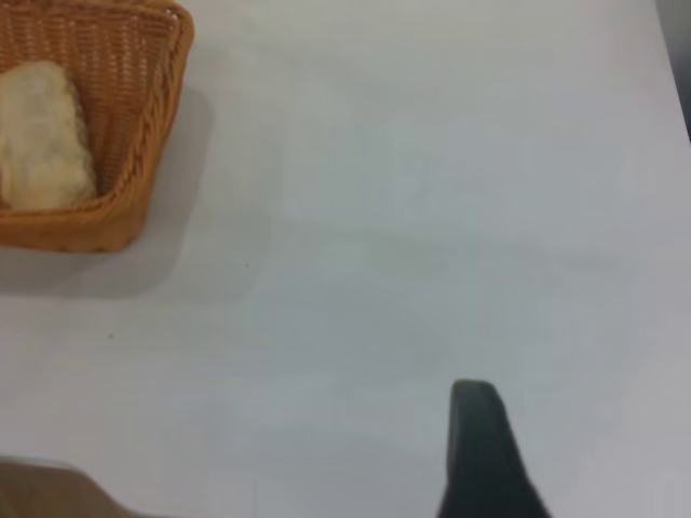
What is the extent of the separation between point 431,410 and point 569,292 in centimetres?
14.0

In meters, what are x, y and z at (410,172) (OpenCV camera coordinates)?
(0.056, -0.074, 0.524)

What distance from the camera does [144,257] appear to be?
0.469 metres

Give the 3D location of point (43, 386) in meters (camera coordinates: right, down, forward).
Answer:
(-0.187, 0.077, 0.417)

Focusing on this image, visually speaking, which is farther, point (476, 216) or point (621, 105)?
point (621, 105)

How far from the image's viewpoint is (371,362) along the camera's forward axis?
0.440 m

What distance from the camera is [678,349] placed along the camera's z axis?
1.515 feet

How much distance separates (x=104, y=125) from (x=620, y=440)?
1.425ft

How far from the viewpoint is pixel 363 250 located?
1.587 ft

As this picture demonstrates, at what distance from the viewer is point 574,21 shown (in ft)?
2.053

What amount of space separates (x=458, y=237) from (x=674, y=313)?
0.161 m

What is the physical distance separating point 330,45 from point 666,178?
11.99 inches

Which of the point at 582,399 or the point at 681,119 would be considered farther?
the point at 681,119

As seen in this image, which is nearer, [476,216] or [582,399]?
[582,399]

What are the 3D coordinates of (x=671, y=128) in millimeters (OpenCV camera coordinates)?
(282, -116, 565)

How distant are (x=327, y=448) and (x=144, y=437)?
0.113 meters

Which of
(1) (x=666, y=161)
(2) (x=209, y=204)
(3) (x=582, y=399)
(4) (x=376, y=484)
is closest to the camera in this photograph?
(4) (x=376, y=484)

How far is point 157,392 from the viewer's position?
0.421 metres

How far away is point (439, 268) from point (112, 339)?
0.232m

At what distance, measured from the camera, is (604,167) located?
539mm

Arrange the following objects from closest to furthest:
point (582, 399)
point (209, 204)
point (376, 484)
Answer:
point (376, 484)
point (582, 399)
point (209, 204)

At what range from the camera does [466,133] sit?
1.798ft

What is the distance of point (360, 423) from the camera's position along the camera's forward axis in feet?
1.375
